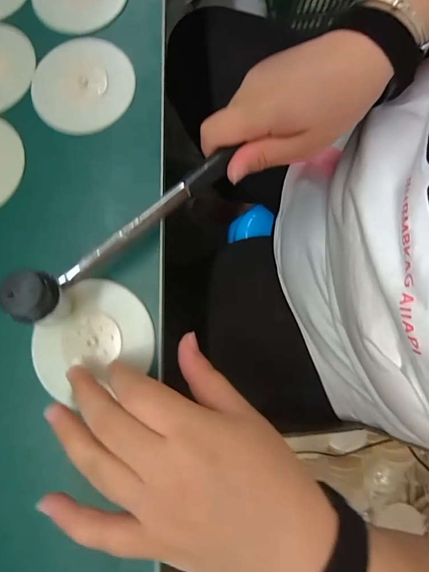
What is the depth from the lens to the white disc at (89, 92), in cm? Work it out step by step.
Opposite edges: (30, 86), (135, 86)
Real size parallel to the image plane ≈ 8.8 cm
Size in the image = 135 - 30 = 105 px
Focal length ≈ 350 px
Distance from the camera = focal length * real size / size in the image = 350 * 8.8 / 105 = 29.3 cm
